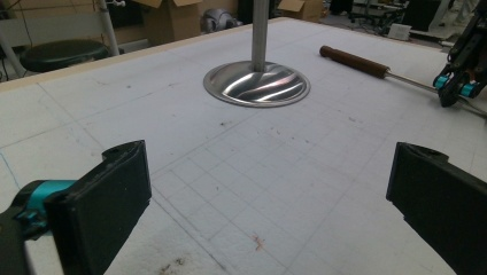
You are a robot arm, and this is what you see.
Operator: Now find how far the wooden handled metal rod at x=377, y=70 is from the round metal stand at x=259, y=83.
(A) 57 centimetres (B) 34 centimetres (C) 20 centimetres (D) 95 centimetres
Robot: C
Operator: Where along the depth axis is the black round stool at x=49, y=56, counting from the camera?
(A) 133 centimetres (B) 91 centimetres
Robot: B
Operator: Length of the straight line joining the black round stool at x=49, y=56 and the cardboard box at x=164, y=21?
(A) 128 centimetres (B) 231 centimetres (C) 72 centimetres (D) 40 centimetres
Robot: A
